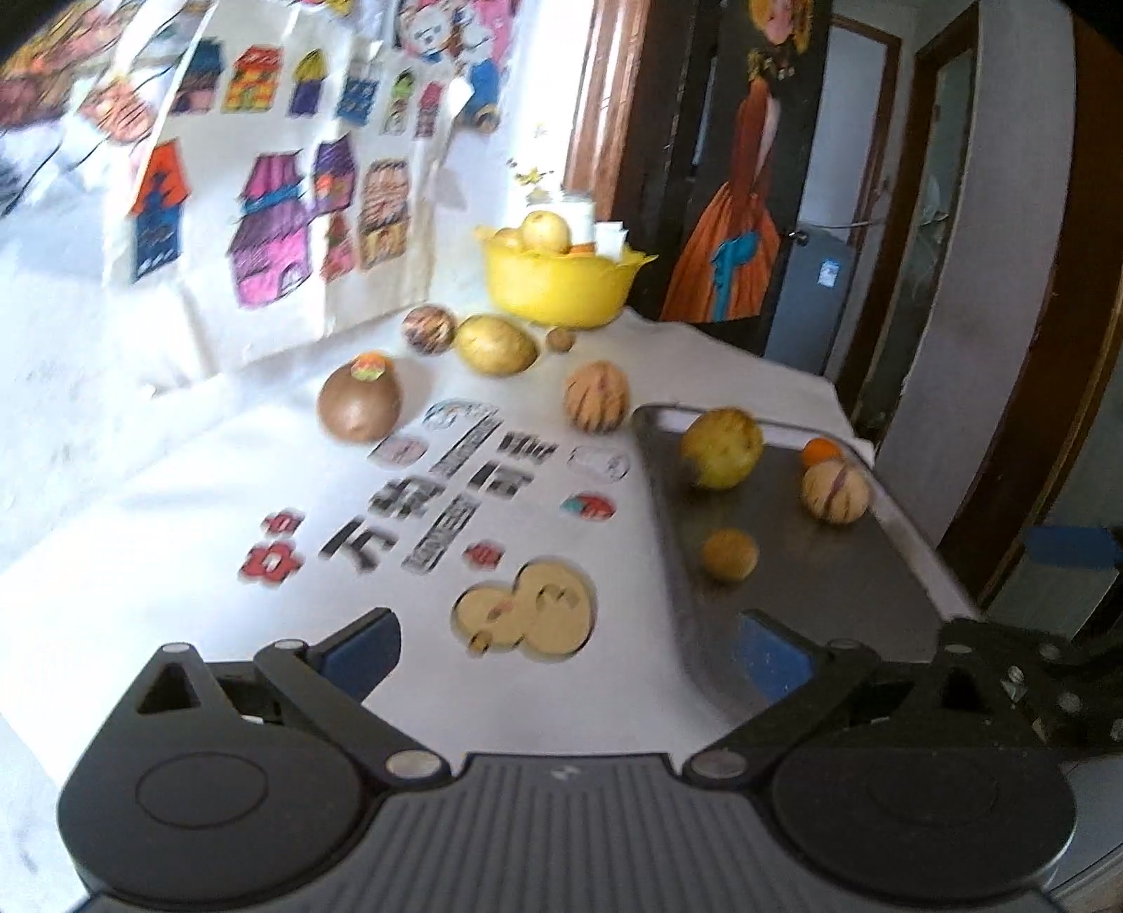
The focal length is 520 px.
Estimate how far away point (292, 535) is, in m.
0.238
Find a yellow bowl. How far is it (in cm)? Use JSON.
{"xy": [575, 290], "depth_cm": 54.0}
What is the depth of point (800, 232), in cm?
132.9
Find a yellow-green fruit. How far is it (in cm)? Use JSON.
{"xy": [723, 445], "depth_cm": 31.7}
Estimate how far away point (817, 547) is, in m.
0.301
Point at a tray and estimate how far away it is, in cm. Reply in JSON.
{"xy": [867, 581], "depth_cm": 27.6}
